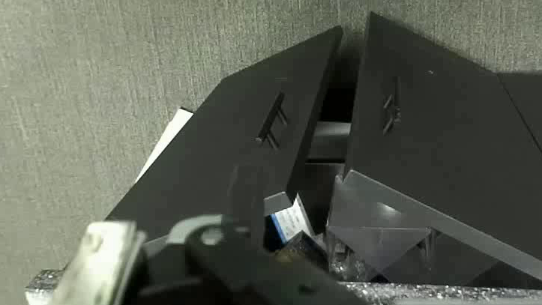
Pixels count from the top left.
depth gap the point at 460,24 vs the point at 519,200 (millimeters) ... 568
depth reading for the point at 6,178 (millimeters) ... 1664
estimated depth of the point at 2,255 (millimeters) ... 1799
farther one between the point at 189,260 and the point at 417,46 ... point at 417,46
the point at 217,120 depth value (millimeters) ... 865
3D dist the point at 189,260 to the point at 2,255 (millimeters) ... 1891
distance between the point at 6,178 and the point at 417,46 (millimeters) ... 1246
